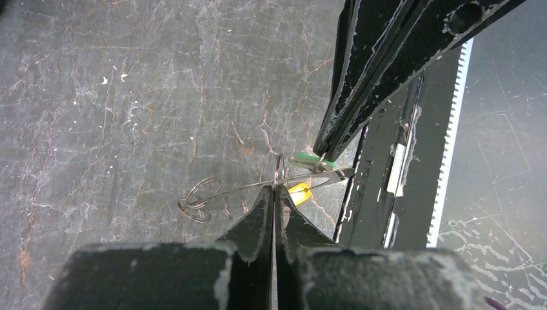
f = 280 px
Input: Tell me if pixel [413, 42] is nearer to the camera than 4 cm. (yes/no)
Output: no
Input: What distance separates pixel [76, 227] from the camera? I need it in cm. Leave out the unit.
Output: 32.4
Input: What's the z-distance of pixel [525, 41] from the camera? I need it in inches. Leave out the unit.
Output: 17.5
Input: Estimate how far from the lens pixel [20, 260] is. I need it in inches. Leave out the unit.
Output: 12.3
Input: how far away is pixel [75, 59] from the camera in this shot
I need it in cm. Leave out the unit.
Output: 37.1
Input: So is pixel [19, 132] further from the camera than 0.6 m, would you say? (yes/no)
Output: no
